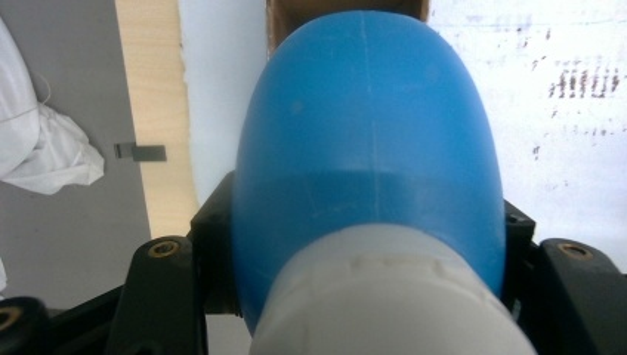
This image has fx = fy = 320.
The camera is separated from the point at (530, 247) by 8.5 cm.
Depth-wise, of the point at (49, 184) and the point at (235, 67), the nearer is the point at (235, 67).
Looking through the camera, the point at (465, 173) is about 7.6 cm away.
